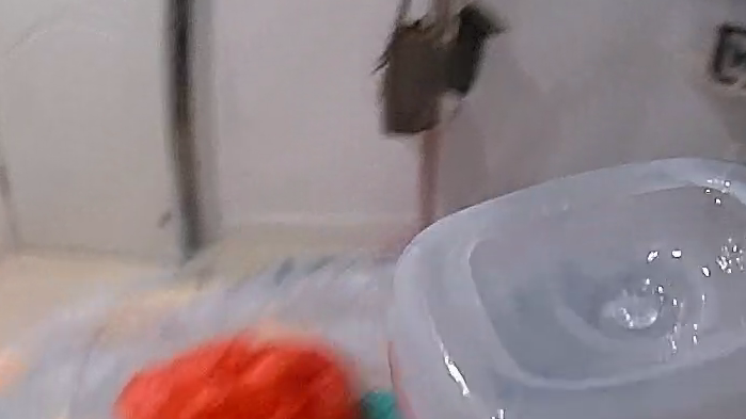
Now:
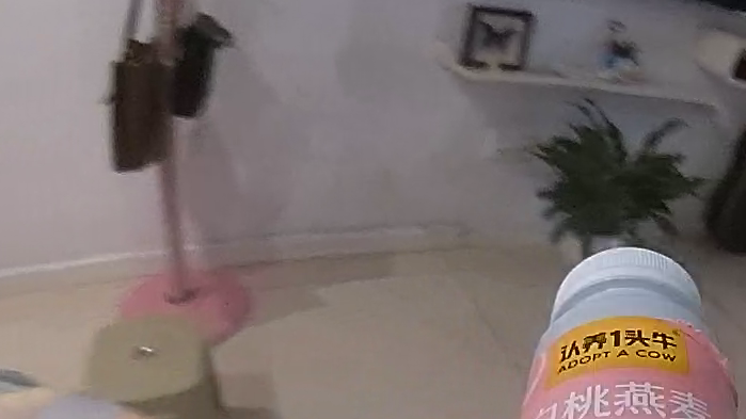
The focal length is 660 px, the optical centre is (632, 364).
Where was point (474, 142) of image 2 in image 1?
[716, 153]
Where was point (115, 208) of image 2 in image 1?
[371, 171]
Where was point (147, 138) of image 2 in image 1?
[419, 108]
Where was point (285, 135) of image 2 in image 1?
[539, 126]
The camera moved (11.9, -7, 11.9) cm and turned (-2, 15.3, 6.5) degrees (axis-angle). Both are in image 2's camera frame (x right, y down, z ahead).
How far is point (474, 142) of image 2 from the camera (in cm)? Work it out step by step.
In image 1: (716, 153)
Lens distortion: too large to triangulate
Depth ≈ 177.8 cm
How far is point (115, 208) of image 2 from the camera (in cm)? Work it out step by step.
In image 1: (371, 171)
Lens distortion: too large to triangulate
Depth ≈ 128.7 cm
